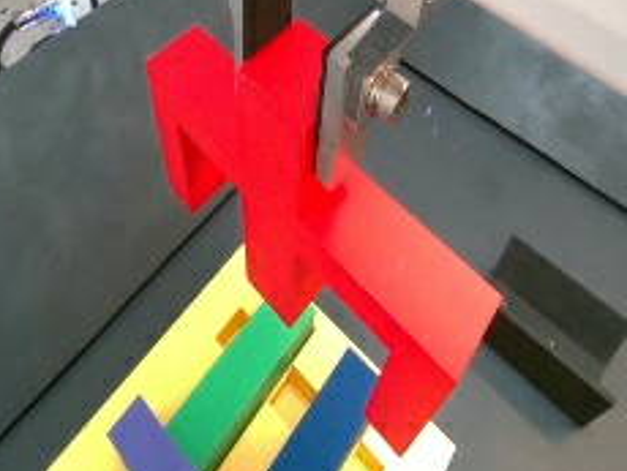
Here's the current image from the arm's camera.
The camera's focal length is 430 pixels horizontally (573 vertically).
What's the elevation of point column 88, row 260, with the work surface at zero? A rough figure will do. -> 4 cm
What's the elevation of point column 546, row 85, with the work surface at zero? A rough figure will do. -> 5 cm
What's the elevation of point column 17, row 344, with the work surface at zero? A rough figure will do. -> 4 cm
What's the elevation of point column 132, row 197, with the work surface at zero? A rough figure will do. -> 6 cm
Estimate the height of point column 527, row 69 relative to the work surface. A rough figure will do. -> 6 cm
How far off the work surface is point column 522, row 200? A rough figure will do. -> 0 cm
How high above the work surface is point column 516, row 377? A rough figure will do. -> 0 cm
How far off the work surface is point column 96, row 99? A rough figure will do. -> 12 cm
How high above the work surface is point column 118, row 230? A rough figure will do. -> 5 cm
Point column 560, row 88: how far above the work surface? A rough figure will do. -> 6 cm
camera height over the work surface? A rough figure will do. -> 41 cm
